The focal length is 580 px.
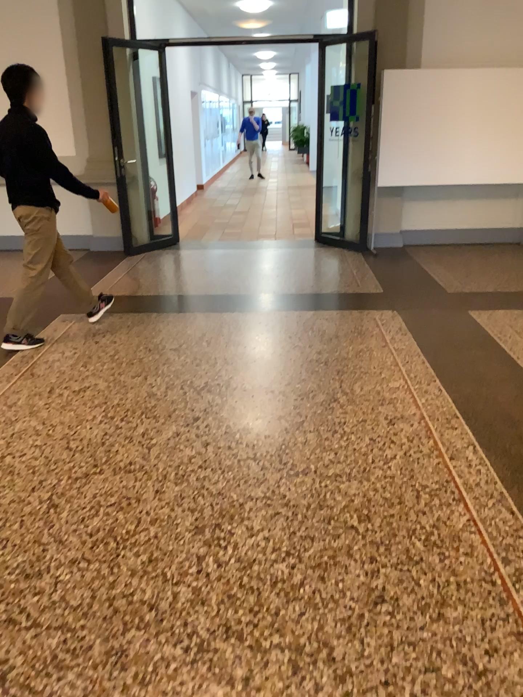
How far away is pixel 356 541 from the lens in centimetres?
213

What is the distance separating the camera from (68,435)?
2.90 metres

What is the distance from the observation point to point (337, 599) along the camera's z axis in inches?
73.8

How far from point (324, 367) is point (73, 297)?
208cm

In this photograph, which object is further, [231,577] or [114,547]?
[114,547]

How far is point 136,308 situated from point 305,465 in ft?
8.51

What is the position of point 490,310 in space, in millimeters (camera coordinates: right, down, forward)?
(1780, -236, 4500)

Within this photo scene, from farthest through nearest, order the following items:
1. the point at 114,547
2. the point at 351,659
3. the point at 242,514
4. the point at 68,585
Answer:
the point at 242,514 → the point at 114,547 → the point at 68,585 → the point at 351,659

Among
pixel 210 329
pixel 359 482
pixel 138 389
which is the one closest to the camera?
pixel 359 482

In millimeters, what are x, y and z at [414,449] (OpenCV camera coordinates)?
(717, 506, 2711)

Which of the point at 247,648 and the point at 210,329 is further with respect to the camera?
the point at 210,329

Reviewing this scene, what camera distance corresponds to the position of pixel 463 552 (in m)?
2.07

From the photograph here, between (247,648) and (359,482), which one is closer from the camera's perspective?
(247,648)

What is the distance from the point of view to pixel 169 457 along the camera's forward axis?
270cm

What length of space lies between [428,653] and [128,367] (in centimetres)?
251

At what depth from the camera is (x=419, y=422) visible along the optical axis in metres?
2.94

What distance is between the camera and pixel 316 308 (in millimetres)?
4680

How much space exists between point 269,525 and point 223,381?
1349 millimetres

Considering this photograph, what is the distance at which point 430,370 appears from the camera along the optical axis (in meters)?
3.52

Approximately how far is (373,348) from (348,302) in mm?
990

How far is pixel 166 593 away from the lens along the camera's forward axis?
1.91m

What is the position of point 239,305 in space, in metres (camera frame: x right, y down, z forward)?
(-0.17, -0.29, 4.76)

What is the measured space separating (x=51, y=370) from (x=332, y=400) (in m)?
1.77
